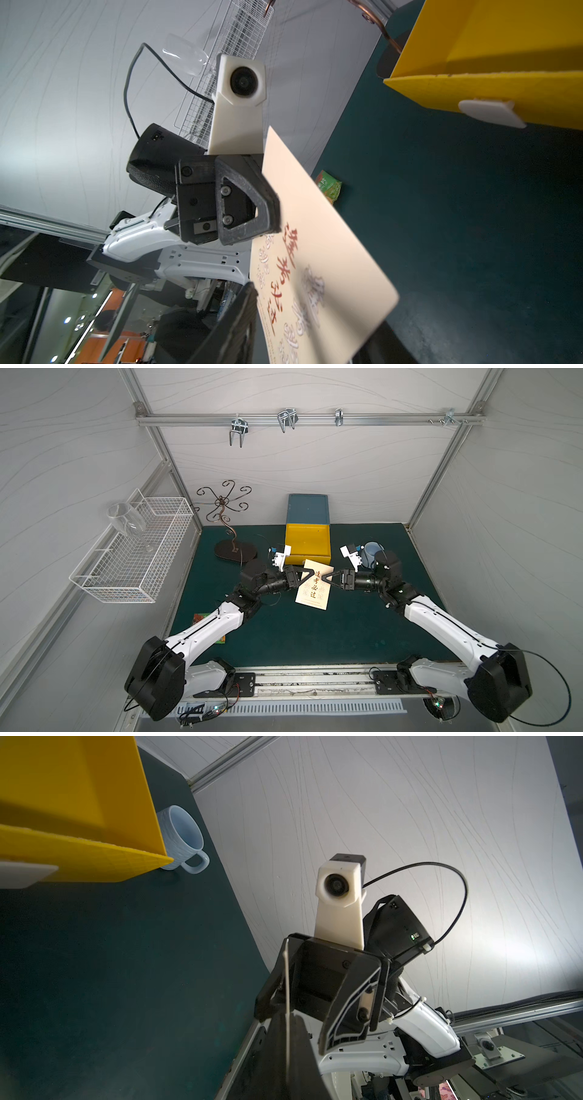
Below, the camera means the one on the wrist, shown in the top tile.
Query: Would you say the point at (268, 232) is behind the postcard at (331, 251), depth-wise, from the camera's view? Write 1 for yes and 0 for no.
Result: 1
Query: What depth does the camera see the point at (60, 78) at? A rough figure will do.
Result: Around 51 centimetres.
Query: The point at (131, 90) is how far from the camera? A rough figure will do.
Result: I'd estimate 55 centimetres.
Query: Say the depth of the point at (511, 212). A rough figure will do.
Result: Approximately 25 centimetres.
